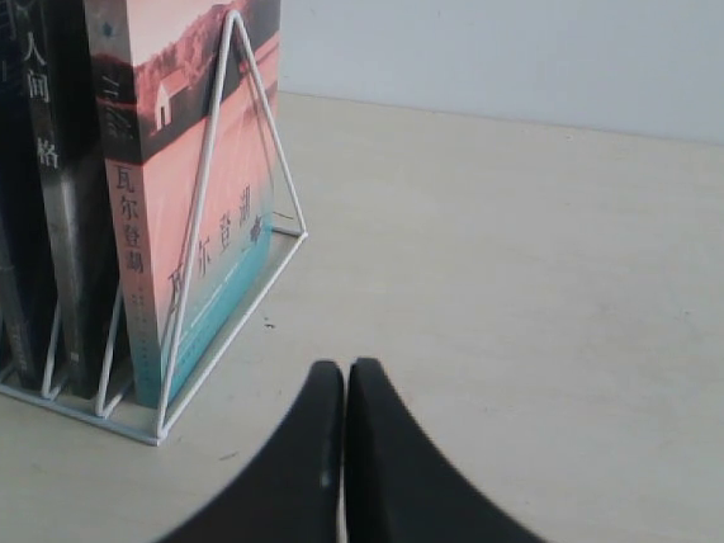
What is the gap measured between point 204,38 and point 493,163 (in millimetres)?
330

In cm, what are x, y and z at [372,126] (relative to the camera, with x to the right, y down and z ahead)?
(0.9, -13.3, 56.8)

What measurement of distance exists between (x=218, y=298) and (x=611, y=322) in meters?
0.23

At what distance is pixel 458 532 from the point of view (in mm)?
67

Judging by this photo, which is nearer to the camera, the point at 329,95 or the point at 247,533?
the point at 247,533

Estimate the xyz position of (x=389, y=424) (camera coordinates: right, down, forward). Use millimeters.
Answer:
(4, 22, 92)

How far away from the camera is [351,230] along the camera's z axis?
43.3cm

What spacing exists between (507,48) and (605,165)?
5.42 inches

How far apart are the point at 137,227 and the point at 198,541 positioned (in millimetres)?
201

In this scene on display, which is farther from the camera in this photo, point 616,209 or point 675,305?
point 616,209

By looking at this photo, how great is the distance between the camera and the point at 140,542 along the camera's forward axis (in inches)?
9.88

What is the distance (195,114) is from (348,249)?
6.97 inches

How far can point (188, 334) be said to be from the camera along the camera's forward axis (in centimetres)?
30.2

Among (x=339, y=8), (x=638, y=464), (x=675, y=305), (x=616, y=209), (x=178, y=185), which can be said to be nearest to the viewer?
(x=178, y=185)

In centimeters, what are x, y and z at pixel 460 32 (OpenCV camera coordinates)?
(9.0, -21.7, 56.3)

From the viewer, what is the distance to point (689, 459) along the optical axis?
0.30 metres

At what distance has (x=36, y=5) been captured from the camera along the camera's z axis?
200mm

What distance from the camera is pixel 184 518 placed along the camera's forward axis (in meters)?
0.26

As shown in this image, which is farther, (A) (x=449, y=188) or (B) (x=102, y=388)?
(A) (x=449, y=188)

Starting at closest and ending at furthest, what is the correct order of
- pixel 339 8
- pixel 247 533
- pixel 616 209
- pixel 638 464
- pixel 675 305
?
pixel 247 533 → pixel 638 464 → pixel 675 305 → pixel 616 209 → pixel 339 8

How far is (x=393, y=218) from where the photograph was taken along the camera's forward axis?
448 mm

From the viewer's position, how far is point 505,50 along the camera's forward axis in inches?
22.28

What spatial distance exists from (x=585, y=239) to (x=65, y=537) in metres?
0.36
